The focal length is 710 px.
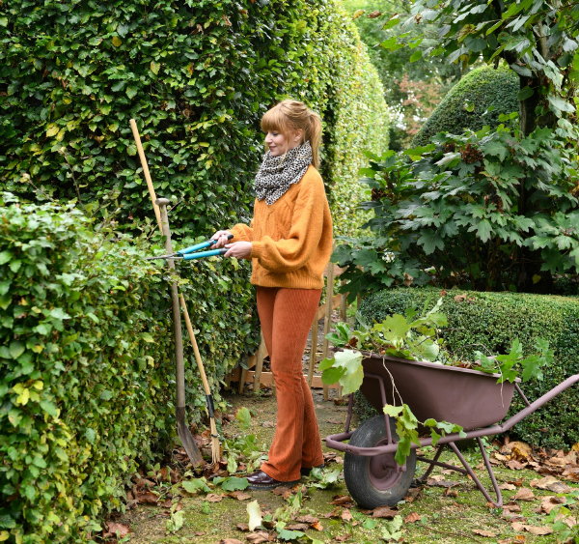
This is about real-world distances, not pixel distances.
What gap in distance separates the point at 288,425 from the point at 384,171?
258 centimetres

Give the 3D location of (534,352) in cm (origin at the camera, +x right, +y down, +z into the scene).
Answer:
(157, 52, 458)

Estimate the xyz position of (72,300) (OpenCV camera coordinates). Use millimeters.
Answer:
(-722, 93, 2373)

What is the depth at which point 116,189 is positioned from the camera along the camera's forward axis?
12.7ft

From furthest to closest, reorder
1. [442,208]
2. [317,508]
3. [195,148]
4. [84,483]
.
[442,208] → [195,148] → [317,508] → [84,483]

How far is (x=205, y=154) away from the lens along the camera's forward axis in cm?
423

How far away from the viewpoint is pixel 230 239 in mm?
3775

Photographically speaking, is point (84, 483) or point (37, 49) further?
point (37, 49)

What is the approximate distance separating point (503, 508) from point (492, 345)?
126cm

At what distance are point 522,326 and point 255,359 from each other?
2276 mm

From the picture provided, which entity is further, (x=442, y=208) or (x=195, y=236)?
(x=442, y=208)

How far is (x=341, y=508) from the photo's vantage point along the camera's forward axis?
3400mm

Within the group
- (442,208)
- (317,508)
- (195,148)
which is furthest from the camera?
(442,208)

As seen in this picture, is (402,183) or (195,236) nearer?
(195,236)

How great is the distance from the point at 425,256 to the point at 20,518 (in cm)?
393

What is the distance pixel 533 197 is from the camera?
5395 millimetres

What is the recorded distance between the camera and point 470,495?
3.77 meters

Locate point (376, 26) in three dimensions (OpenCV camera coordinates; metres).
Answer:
(2.86, -8.04, 23.34)

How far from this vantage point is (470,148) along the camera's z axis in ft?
17.2

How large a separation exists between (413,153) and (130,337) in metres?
3.34

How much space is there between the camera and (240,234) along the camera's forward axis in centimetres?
377

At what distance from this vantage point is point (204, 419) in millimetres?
4773

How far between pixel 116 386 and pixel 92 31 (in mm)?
2362
